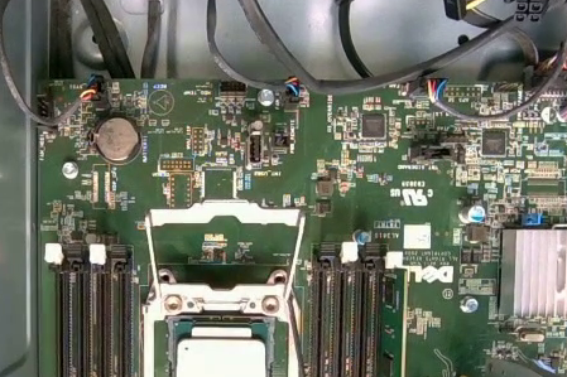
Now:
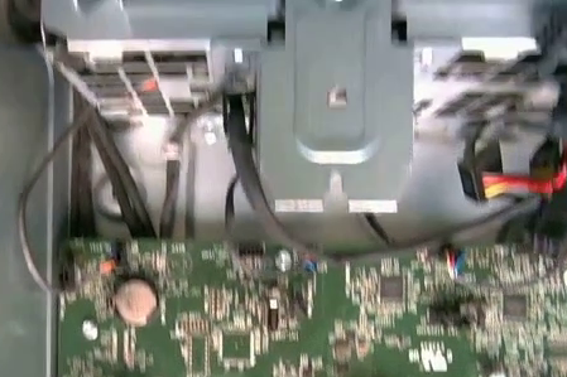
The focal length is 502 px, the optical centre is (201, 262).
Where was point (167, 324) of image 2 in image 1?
[149, 164]
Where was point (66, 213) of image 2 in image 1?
[45, 58]
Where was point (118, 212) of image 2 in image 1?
[98, 58]
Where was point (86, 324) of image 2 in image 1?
[66, 166]
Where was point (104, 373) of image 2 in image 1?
[85, 215]
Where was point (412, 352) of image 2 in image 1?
[393, 189]
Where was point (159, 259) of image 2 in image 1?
[141, 97]
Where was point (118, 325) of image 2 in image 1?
[99, 167]
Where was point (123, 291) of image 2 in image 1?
[104, 129]
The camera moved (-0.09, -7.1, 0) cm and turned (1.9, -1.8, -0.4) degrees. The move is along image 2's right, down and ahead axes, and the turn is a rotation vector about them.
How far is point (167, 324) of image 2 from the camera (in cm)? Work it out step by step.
In image 1: (149, 164)
Lens distortion: small
With the camera's turn undone = (149, 164) rotated by (-1.9, 1.8, 0.4) degrees = (166, 181)
Shift in y = 181 - 324 = -143 px
Pixels from centre = 181 - 262 = -81 px
Depth = (focal length * move down - pixels from centre * move ahead) / shift = (502 * (-7.1) - (-81) * 0) / (-143) = (-3564.2 - 0) / (-143) = -3564.2 / (-143) = 24.9 cm
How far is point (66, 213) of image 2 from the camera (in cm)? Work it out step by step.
In image 1: (45, 58)
Lens distortion: small
With the camera's turn undone = (45, 58) rotated by (-1.9, 1.8, 0.4) degrees = (65, 78)
Shift in y = 78 - 213 = -135 px
Pixels from centre = 78 - 262 = -184 px
Depth = (focal length * move down - pixels from centre * move ahead) / shift = (502 * (-7.1) - (-184) * 0) / (-135) = (-3564.2 - 0) / (-135) = -3564.2 / (-135) = 26.4 cm
